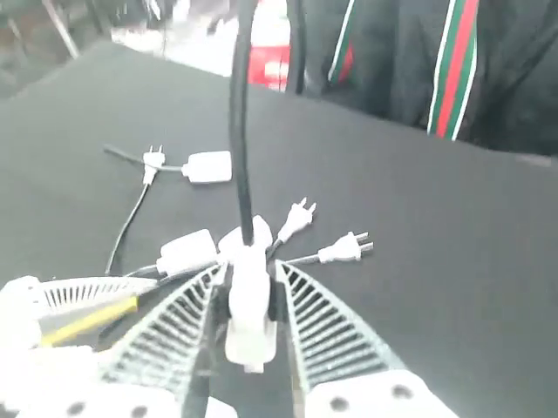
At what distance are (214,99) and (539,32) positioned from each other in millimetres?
397

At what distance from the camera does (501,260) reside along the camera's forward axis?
356 mm

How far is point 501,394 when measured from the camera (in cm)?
29.1

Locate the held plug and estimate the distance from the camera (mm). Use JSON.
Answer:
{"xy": [246, 318], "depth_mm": 120}

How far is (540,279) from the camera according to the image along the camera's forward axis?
343mm

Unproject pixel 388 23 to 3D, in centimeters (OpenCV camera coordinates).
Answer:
(14.3, -22.7, 49.6)

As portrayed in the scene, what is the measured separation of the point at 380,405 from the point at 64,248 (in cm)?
40.5

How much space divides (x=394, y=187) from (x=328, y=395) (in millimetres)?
364

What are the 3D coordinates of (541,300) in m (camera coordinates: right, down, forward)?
(0.224, 0.080, 0.331)

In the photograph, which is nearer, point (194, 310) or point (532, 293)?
point (194, 310)

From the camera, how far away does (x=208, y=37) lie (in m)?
1.739

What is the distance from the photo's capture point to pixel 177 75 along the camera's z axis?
0.580m

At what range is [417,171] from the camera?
1.403 ft

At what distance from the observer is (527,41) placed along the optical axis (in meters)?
0.464

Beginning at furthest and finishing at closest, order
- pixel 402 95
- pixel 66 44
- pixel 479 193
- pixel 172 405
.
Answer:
pixel 66 44 → pixel 402 95 → pixel 479 193 → pixel 172 405

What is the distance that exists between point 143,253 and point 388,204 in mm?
251

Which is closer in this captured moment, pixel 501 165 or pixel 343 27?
pixel 501 165

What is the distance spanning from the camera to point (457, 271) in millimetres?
354
